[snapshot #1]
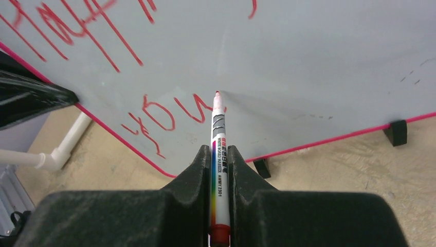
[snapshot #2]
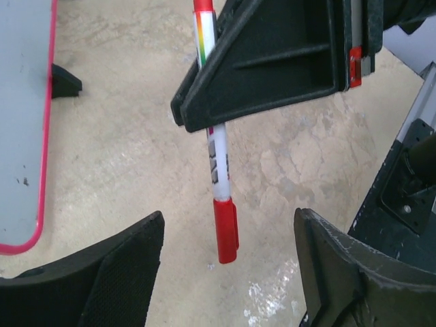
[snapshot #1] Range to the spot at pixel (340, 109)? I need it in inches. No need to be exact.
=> 9 inches
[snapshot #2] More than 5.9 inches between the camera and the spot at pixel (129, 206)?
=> yes
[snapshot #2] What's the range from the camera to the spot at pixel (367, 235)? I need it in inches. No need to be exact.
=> 13 inches
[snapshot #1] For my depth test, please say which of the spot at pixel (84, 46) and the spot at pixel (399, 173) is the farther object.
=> the spot at pixel (399, 173)
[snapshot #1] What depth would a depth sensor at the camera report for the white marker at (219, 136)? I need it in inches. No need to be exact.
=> 6 inches
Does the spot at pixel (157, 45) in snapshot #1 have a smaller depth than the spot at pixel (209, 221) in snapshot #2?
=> yes
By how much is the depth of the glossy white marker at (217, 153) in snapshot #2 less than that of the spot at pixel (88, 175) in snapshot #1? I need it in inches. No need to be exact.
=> 12 inches
